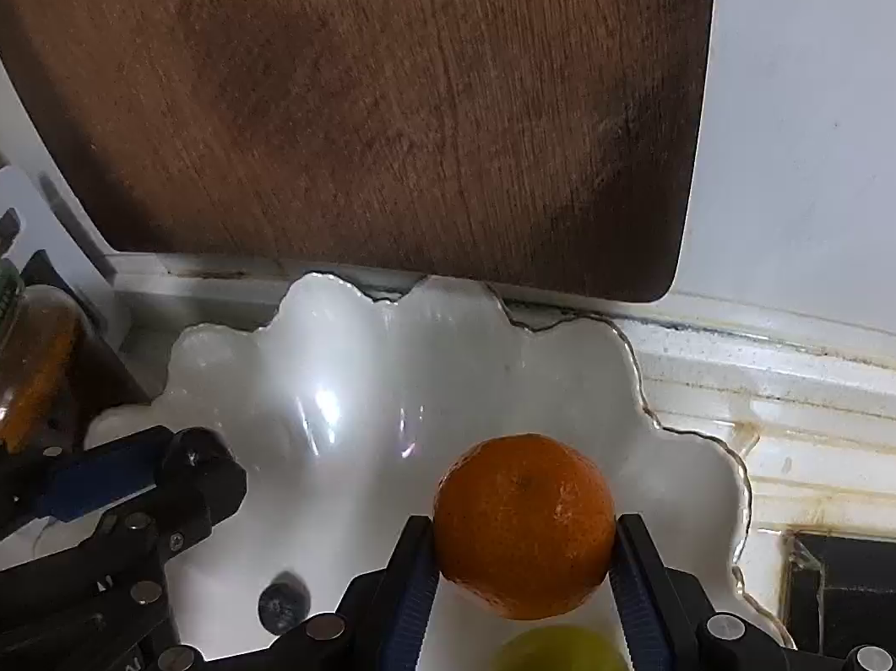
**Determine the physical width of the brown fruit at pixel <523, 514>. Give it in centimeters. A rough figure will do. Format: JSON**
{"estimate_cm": 4}

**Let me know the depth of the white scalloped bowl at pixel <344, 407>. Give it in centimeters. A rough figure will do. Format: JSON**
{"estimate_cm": 22}

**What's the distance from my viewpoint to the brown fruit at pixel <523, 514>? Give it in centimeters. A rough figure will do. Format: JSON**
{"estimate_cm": 10}

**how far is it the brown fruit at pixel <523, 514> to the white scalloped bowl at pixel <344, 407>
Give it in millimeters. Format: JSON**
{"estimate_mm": 140}

